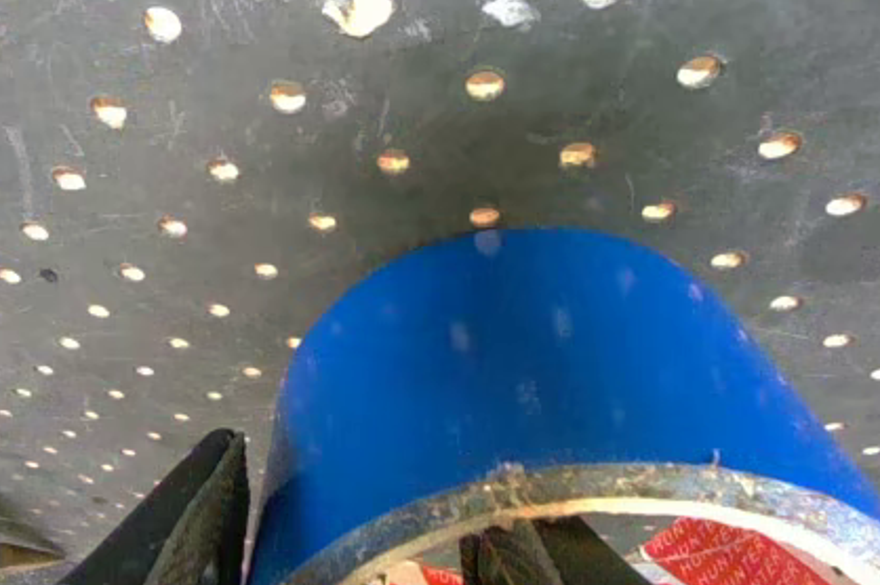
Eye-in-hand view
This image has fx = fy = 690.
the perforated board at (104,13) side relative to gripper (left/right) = left
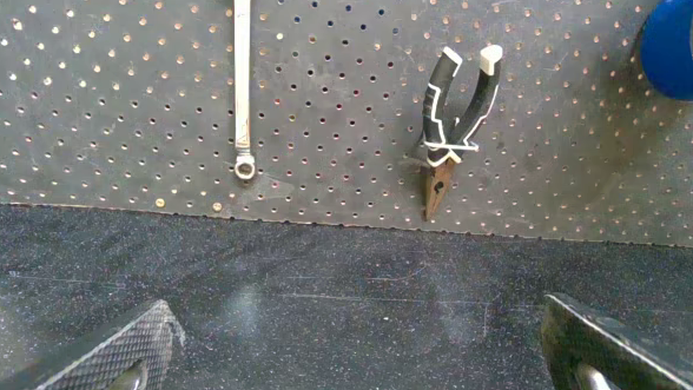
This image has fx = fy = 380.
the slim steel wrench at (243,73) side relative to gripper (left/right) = left
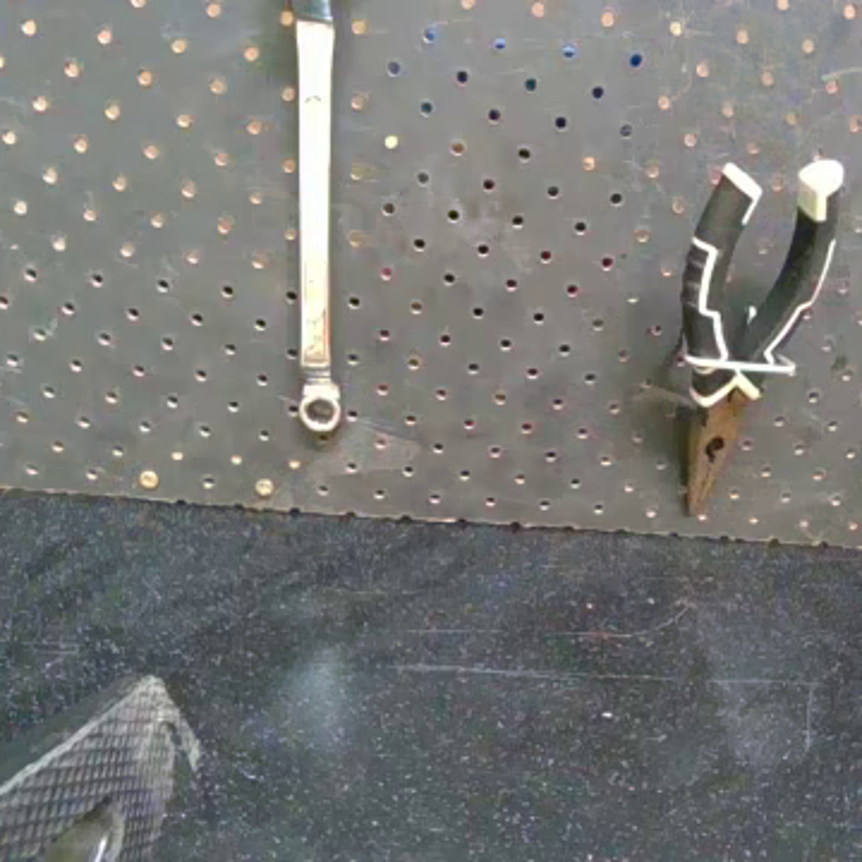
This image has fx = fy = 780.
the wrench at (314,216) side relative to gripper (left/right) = left
